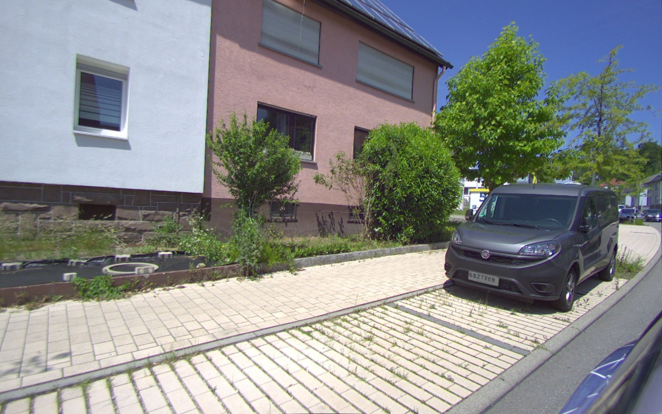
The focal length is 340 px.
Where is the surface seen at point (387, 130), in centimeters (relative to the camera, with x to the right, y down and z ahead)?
(170, -194, 948)

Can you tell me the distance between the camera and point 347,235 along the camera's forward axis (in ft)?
32.4

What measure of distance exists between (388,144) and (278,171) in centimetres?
370

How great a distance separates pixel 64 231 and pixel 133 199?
1.30 meters

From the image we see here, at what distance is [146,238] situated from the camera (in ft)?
24.2

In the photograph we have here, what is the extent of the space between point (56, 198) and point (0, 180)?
0.82m

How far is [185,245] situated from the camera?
21.6 feet

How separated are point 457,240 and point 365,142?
5.45 meters

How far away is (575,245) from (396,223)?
4.56 meters

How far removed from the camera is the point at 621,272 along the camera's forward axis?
740cm

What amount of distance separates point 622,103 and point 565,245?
629cm

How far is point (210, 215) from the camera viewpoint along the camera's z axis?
8.29 meters

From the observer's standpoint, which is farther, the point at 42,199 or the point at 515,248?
the point at 42,199

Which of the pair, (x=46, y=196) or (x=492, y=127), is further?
(x=492, y=127)

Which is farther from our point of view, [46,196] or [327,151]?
[327,151]

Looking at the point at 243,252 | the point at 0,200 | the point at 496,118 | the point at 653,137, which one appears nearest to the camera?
the point at 243,252

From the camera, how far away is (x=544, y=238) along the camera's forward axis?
4625 mm

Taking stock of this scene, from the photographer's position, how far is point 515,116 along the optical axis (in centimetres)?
1190

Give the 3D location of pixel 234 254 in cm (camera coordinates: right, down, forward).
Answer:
(-163, 87, 604)

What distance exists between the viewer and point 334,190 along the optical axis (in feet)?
35.0

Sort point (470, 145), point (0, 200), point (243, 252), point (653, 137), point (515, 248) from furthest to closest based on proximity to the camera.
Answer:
1. point (470, 145)
2. point (653, 137)
3. point (0, 200)
4. point (243, 252)
5. point (515, 248)

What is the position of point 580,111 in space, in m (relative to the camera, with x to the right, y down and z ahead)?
(6.62, -2.30, 8.92)

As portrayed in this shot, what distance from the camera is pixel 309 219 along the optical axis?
10121mm
